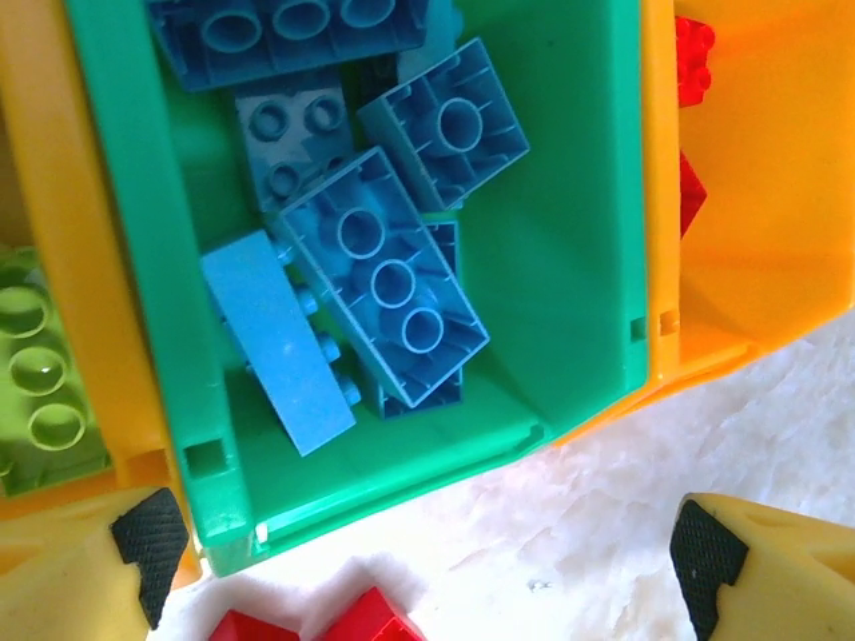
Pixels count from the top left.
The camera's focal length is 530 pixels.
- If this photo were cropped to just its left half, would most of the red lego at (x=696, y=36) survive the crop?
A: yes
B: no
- B
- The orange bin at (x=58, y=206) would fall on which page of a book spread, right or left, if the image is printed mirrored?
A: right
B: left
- A
